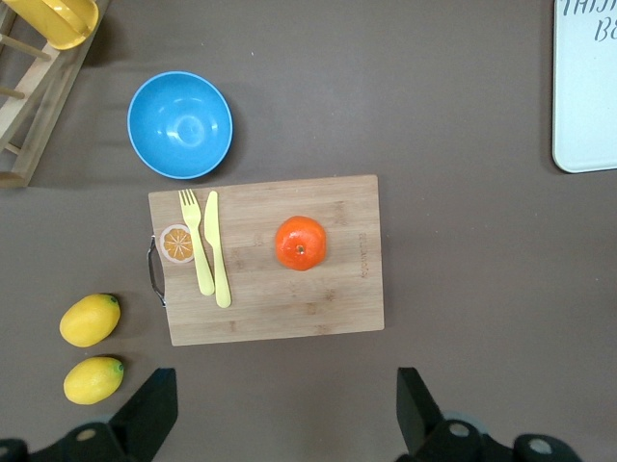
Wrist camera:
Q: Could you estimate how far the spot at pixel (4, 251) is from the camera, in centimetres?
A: 55
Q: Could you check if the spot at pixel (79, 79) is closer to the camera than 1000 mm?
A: Yes
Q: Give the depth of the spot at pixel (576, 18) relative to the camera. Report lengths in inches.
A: 20
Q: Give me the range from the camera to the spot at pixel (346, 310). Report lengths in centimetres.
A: 57
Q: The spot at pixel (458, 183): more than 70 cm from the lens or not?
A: No
